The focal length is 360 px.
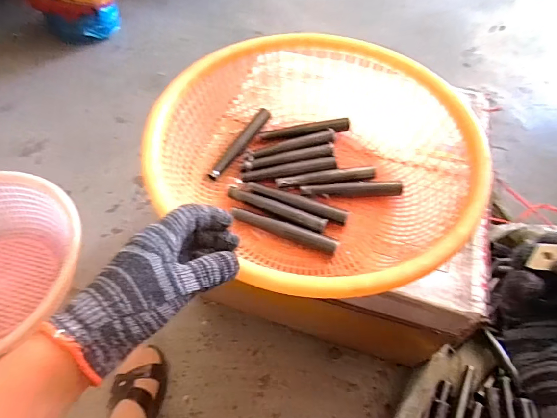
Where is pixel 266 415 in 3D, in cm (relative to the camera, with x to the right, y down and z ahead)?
(-2.2, 37.1, 64.6)

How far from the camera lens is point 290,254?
0.484m

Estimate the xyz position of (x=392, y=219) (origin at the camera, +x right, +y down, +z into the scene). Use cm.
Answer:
(16.4, 1.5, 52.0)

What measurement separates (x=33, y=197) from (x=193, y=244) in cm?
69.7

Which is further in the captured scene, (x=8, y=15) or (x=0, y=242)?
(x=8, y=15)

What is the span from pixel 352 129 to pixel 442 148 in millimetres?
155

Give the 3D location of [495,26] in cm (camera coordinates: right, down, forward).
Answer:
(75.3, -63.2, 125.0)

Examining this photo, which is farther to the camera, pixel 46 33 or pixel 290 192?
pixel 46 33

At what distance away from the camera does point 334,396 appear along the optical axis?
2.172 ft

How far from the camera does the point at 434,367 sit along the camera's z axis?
63.6cm

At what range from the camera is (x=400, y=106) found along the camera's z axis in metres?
0.544

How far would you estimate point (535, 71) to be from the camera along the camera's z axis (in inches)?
44.65

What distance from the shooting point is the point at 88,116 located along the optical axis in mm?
1004

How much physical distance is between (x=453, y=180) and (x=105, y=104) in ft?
3.105

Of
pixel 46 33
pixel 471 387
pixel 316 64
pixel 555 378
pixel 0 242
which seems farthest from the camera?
pixel 46 33

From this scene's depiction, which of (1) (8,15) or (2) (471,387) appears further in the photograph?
(1) (8,15)

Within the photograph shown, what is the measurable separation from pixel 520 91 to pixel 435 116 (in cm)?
82.8

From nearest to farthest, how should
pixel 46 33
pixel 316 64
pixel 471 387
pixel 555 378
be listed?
pixel 555 378 → pixel 316 64 → pixel 471 387 → pixel 46 33

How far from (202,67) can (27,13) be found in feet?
3.643

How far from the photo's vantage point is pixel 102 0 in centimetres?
109.3

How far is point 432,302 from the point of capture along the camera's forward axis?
46.1cm

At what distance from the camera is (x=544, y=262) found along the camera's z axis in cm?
24.5

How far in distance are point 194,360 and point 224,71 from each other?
525 mm
